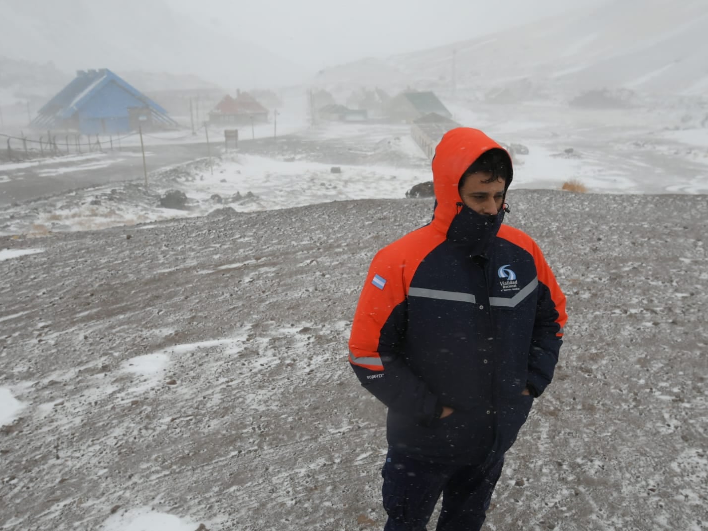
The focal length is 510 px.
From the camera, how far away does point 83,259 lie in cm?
753

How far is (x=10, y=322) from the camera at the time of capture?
18.3ft

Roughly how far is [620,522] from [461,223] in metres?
2.09

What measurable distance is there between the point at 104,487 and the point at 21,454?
0.83m

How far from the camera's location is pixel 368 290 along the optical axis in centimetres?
190

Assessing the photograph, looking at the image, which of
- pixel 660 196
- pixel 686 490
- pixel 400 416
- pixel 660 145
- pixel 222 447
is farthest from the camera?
pixel 660 145

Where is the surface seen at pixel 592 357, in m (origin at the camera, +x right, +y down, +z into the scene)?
(2.09, 0.80, 4.47)

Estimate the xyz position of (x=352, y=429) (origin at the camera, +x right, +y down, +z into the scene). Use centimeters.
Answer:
(-1, 116, 363)

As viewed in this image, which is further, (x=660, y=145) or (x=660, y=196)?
(x=660, y=145)

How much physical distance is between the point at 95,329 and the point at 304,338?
2.25 metres

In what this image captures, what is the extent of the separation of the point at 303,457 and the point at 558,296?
79.8 inches

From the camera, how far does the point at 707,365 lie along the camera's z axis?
4249 millimetres

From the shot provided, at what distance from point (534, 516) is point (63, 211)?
1605 cm

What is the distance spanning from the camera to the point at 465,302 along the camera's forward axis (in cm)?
187

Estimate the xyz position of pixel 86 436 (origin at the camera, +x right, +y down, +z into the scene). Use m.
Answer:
(-1.92, 1.23, 3.68)

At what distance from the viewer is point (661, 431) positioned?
3.49 m

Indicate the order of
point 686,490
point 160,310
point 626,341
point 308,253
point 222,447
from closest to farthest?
1. point 686,490
2. point 222,447
3. point 626,341
4. point 160,310
5. point 308,253

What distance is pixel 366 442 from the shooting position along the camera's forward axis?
137 inches

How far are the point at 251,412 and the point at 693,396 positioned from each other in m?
3.33

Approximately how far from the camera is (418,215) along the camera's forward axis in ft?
29.5

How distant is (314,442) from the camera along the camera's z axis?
3.52 metres

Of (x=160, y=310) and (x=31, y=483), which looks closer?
(x=31, y=483)

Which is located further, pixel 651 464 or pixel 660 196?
pixel 660 196
